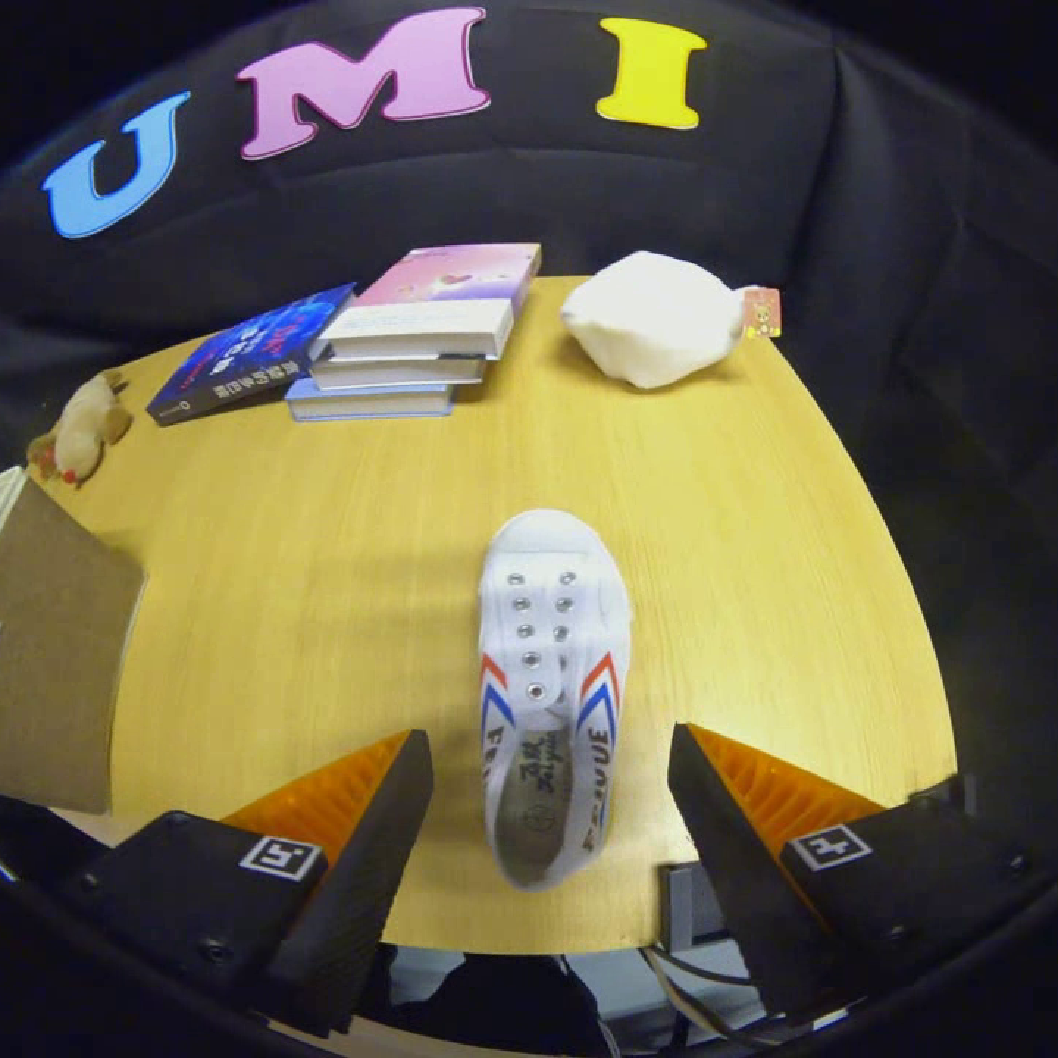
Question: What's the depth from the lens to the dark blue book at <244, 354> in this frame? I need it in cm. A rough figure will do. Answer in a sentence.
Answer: The dark blue book at <244, 354> lies at roughly 41 centimeters from the camera.

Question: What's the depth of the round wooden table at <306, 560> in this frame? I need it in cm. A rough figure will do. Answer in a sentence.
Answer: The round wooden table at <306, 560> lies at roughly 33 centimeters from the camera.

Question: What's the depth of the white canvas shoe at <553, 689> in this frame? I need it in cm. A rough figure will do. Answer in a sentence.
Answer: The white canvas shoe at <553, 689> lies at roughly 23 centimeters from the camera.

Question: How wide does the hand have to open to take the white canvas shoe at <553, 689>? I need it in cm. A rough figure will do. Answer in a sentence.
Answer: Measured across, the white canvas shoe at <553, 689> comes to 7 centimeters.

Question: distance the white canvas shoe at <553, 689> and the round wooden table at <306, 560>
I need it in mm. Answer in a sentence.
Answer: Between the white canvas shoe at <553, 689> and the round wooden table at <306, 560>, the distance is 224 millimeters.

